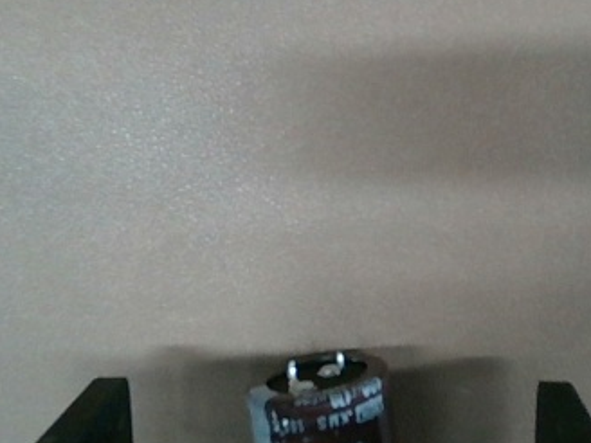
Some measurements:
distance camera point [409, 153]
16 cm.
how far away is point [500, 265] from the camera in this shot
16 cm.
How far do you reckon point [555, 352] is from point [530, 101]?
6 cm.
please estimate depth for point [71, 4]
16 cm.
